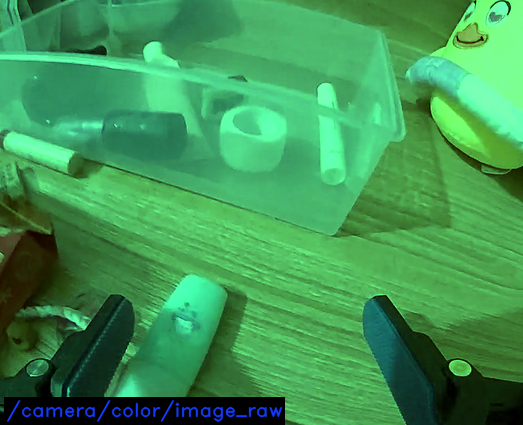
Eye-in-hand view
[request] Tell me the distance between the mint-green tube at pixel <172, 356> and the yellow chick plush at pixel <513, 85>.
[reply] 10 inches
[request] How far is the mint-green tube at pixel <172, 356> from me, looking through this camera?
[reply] 4 inches
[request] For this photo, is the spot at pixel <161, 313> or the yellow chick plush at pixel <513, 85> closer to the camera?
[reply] the spot at pixel <161, 313>
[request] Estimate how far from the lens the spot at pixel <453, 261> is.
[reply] 7 inches
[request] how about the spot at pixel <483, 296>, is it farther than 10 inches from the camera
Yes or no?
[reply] no
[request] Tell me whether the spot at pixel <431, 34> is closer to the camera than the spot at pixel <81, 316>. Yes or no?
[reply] no
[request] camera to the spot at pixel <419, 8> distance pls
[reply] 11 inches
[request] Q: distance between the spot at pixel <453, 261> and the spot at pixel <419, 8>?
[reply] 11 inches
